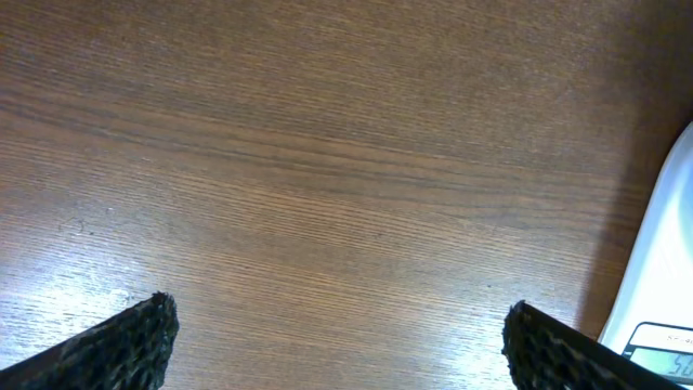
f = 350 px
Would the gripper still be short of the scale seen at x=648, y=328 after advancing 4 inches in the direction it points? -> Nope
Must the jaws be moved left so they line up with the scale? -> Nope
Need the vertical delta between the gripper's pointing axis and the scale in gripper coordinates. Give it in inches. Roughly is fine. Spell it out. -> Four inches down
